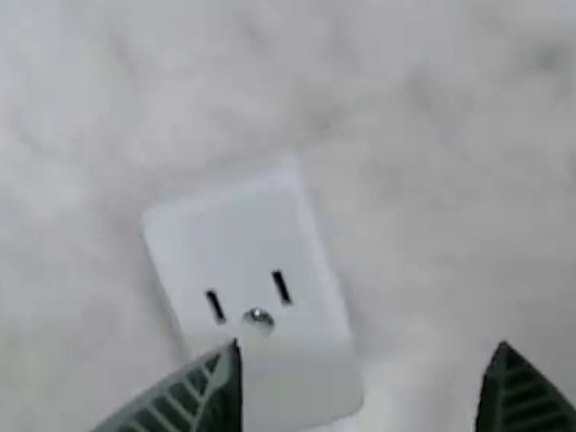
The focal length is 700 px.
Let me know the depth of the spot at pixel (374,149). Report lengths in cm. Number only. 13.3
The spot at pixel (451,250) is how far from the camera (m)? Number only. 0.140
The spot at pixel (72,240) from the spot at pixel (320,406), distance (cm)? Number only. 6.1
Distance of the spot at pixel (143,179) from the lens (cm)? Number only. 13.4
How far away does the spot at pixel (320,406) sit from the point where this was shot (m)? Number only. 0.147
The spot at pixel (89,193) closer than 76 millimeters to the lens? Nope
